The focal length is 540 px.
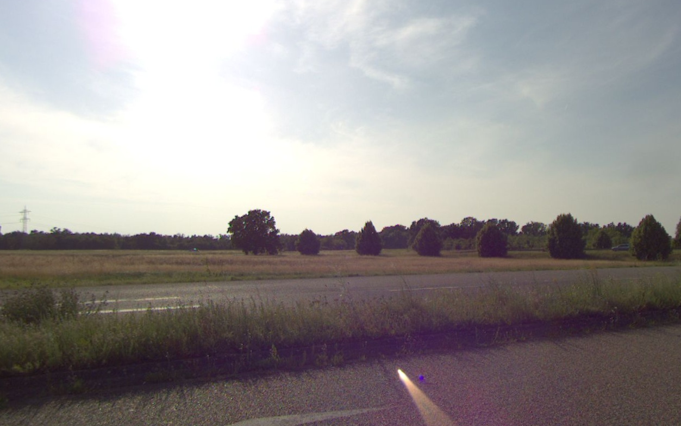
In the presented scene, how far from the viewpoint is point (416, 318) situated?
748cm

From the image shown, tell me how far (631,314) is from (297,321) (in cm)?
626

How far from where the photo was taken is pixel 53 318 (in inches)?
248

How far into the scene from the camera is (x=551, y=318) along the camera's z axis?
8543mm

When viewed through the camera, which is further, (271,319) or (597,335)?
(597,335)

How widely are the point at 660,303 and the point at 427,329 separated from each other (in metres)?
5.60

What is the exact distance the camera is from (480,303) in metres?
8.44

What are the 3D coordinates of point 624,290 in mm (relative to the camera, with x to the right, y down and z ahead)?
(5364, 1413, 10154)

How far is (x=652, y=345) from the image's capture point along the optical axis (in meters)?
7.16

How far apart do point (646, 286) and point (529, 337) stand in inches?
168

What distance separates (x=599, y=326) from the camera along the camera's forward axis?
8.55m

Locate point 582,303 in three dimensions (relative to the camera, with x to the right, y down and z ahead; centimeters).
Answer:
(414, 150, 918)

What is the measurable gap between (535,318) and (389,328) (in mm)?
2768

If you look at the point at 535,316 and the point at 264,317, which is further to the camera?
the point at 535,316

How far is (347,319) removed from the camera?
7.08m

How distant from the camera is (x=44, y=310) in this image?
6.61 meters

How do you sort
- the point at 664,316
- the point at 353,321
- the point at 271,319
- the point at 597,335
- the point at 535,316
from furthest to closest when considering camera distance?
the point at 664,316 → the point at 535,316 → the point at 597,335 → the point at 353,321 → the point at 271,319

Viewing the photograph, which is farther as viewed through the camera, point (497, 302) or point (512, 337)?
point (497, 302)

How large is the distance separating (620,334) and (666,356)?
53.9 inches

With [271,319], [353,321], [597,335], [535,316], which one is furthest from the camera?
[535,316]

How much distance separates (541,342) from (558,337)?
476 mm

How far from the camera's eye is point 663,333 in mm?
8121

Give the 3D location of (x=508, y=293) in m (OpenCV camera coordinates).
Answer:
(2.79, 1.29, 8.86)
